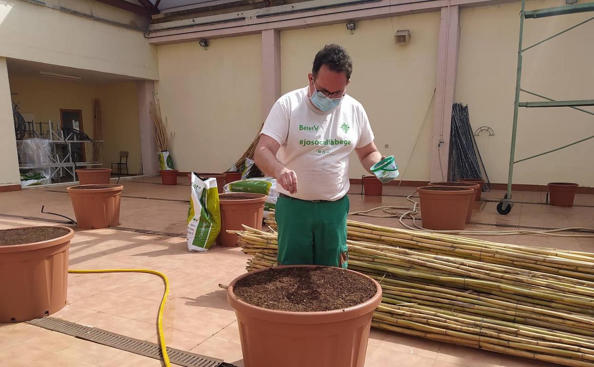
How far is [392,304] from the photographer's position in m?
2.23

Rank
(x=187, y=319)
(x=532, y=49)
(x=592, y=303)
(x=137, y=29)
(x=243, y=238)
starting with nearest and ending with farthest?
(x=592, y=303) → (x=187, y=319) → (x=243, y=238) → (x=532, y=49) → (x=137, y=29)

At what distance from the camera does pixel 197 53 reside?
10.2 metres

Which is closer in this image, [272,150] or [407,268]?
[272,150]

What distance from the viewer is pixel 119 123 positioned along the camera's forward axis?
39.0 ft

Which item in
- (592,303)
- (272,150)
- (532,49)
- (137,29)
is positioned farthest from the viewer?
(137,29)

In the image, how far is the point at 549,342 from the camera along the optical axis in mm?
1849

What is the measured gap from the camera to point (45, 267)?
2.34 metres

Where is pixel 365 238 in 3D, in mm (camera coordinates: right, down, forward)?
(462, 366, 2615)

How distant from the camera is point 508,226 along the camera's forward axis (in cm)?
460

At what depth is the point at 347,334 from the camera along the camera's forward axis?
4.47 feet

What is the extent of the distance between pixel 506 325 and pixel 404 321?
0.50 meters

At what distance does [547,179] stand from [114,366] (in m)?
7.93

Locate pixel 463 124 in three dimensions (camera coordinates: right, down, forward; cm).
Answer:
(329, -116, 771)

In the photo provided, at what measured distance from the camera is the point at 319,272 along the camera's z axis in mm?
1636

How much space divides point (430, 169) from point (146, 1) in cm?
828

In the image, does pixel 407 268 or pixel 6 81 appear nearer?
pixel 407 268

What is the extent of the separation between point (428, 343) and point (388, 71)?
7.08 metres

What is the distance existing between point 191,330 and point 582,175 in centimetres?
769

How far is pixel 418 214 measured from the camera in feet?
17.6

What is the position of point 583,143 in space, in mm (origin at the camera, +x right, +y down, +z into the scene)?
(5182, -719, 7051)

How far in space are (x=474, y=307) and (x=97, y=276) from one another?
2.71 m

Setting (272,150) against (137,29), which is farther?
(137,29)
